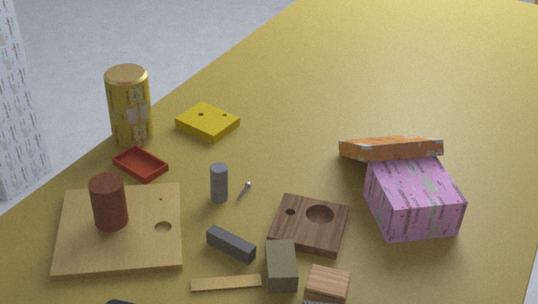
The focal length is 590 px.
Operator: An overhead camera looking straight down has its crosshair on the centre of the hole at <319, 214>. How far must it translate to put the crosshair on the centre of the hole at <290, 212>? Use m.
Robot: 0.041 meters.
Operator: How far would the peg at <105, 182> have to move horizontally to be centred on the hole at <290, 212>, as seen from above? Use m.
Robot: 0.242 meters.
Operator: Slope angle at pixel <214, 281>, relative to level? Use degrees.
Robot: 0 degrees.
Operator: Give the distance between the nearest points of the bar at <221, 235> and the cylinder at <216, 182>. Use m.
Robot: 0.064 meters.
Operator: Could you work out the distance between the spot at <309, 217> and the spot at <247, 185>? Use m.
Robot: 0.107 meters.
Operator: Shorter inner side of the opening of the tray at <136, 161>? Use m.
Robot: 0.042 meters.
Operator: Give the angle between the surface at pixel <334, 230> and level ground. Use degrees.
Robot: 0 degrees.
